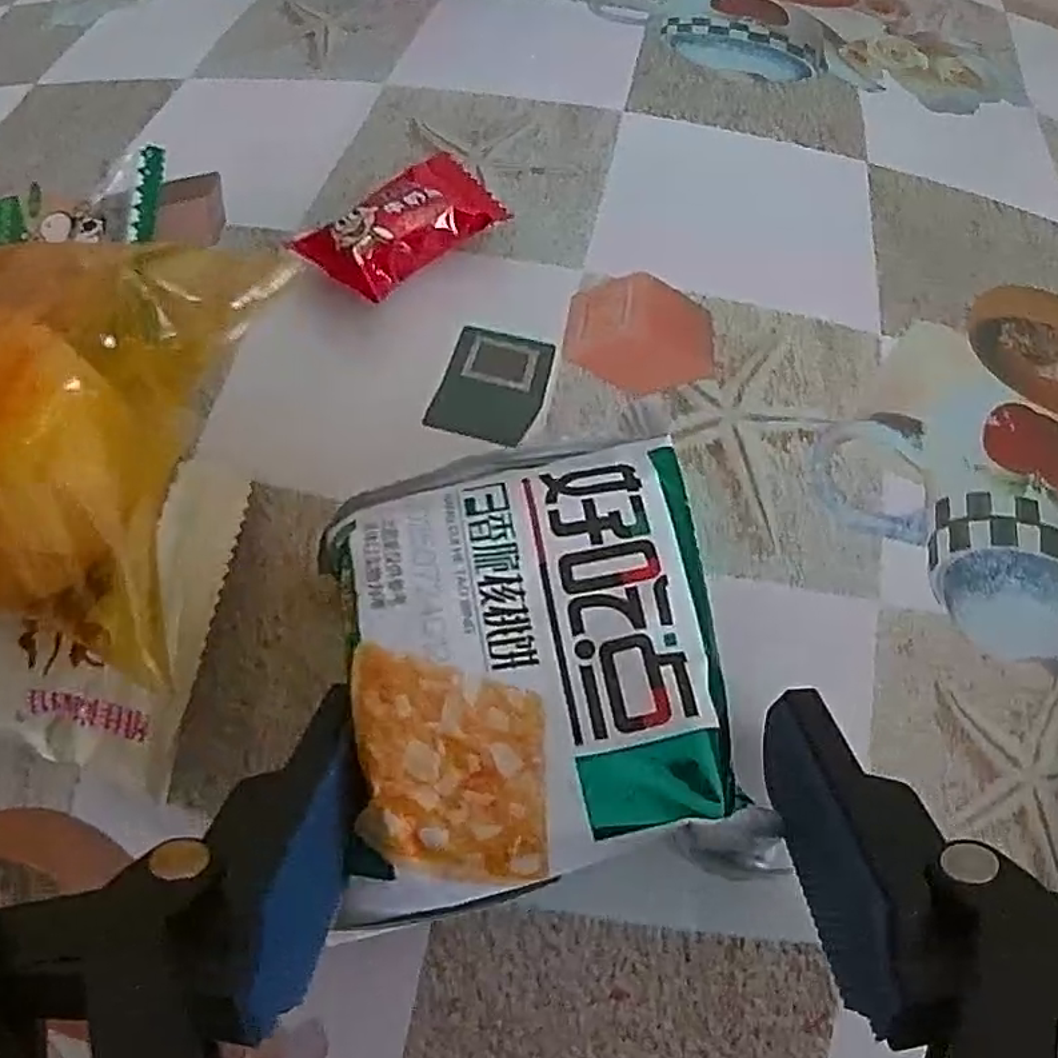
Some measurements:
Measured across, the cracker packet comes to 4.9cm.
